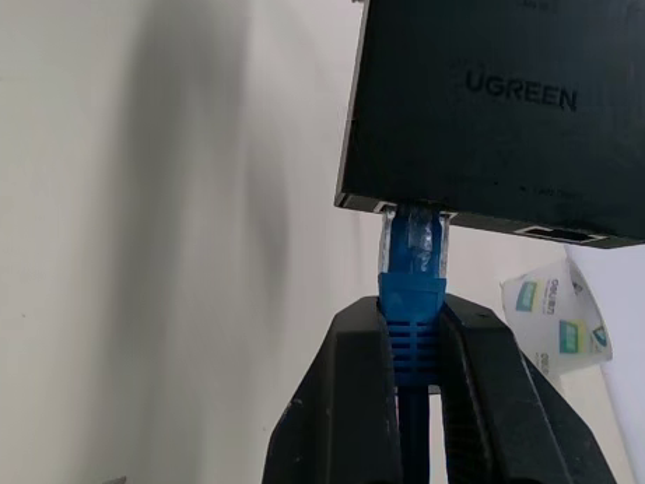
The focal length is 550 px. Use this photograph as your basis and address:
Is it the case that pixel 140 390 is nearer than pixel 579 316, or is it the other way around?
pixel 140 390

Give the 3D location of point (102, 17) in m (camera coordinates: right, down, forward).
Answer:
(-0.080, -0.082, 0.208)

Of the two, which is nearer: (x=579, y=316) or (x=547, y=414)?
(x=547, y=414)

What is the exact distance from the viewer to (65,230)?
0.522 feet

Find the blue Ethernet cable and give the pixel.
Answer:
[413,304]

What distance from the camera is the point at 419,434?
0.281ft

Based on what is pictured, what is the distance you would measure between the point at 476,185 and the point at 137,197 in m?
0.13

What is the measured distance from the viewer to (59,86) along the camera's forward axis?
18.0 centimetres

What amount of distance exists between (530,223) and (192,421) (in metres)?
0.12

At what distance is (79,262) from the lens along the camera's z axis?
0.16 m

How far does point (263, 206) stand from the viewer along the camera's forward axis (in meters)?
0.24

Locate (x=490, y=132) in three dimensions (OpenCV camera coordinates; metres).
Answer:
(0.029, -0.019, 0.093)

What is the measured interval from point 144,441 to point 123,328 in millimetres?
32

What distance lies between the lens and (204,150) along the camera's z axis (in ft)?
0.74

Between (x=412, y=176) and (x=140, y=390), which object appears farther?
(x=140, y=390)

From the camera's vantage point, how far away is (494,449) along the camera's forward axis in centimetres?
6.0

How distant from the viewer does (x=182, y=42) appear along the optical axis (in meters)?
0.24

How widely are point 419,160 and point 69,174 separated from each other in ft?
0.39
